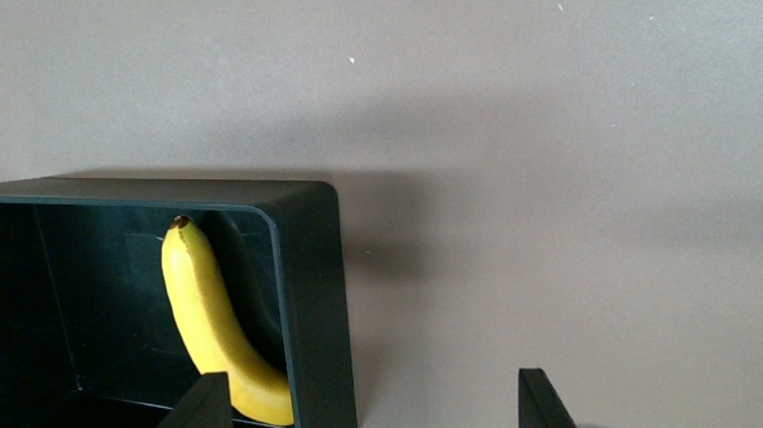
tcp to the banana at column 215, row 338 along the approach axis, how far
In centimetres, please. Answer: 20 cm or so.
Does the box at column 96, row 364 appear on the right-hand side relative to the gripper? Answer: No.
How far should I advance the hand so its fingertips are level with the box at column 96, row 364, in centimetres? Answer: I'd say 29 cm.
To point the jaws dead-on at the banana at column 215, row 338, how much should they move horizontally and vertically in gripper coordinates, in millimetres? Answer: It's 133 mm left and 68 mm down in the gripper's frame.
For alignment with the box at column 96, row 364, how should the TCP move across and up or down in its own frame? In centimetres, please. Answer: The in-plane displacement from the gripper axis to the box at column 96, row 364 amounts to 28 cm left and 13 cm down.
